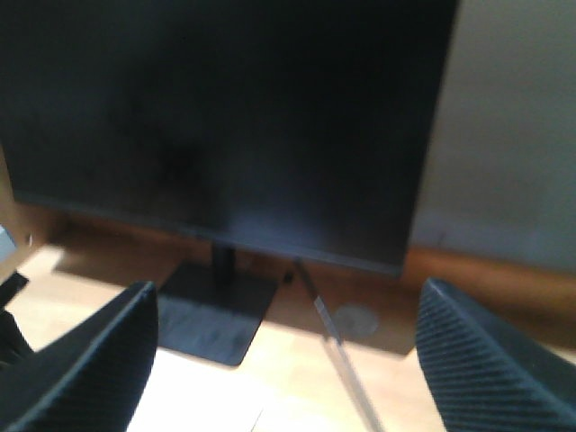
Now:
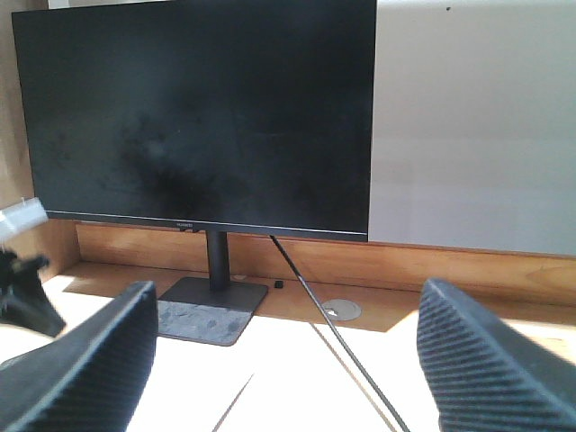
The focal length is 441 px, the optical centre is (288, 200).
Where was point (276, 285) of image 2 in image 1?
[286, 279]
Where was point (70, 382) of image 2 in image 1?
on the gripper
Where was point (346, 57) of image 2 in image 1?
[407, 60]
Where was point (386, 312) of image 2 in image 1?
[407, 329]
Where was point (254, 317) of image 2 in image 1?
[261, 326]
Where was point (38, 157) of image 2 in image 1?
[10, 135]
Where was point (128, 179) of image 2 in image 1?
[119, 173]
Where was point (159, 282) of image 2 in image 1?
[158, 265]
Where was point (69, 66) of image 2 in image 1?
[41, 28]
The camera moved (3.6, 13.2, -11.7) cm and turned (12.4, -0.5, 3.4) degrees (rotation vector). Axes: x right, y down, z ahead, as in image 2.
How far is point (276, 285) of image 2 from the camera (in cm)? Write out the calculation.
Match in image 1: (286, 279)
Lens distortion: small
Without the rotation = (286, 279) rotated by (-12.4, 0.5, -3.4) degrees = (298, 383)
Shift in y = 383 - 285 = 98 px
Pixels from centre = 383 - 200 = 183 px
Depth = (focal length * move down - pixels from centre * move ahead) / shift = (441 * 13.2 - 183 * (-11.7)) / 98 = (5821.2 - (-2141.1)) / 98 = 7962.3 / 98 = 81.2 cm
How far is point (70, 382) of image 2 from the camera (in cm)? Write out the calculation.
Match in image 1: it moves with the camera, so can't triangulate
Depth by eye ≈ 7.0 cm
